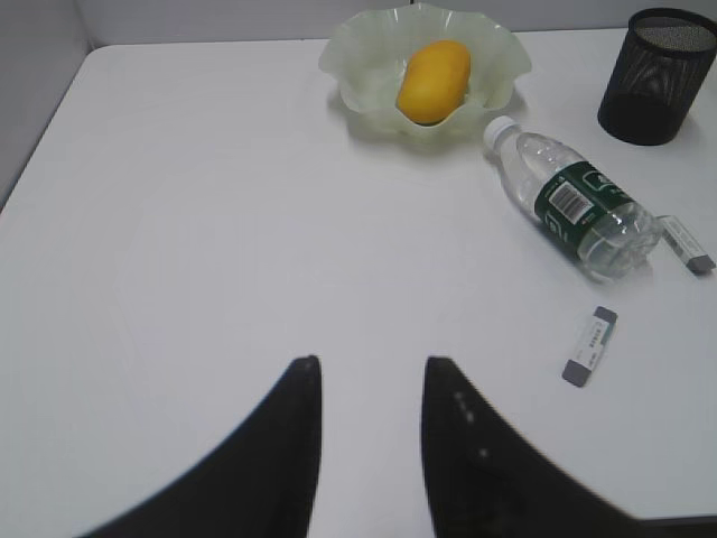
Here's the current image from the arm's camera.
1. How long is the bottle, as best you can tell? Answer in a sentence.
The real-world length of the bottle comes to approximately 17.7 cm.
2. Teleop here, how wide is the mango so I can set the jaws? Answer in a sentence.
The mango is roughly 6.2 cm across.
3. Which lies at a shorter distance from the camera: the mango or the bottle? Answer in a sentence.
Of the mango and the bottle, the one in front from the camera's view is the bottle.
